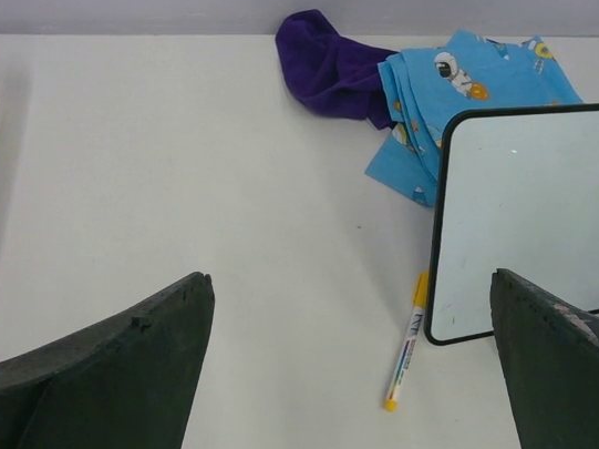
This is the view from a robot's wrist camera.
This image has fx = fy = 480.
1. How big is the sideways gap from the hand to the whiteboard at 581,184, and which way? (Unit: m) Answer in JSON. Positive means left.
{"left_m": -0.192}
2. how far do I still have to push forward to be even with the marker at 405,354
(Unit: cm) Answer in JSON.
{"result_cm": 10.2}
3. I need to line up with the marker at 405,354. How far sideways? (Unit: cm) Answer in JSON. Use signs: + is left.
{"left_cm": -4.7}
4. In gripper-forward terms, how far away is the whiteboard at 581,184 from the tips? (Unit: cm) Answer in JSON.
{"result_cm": 19.5}
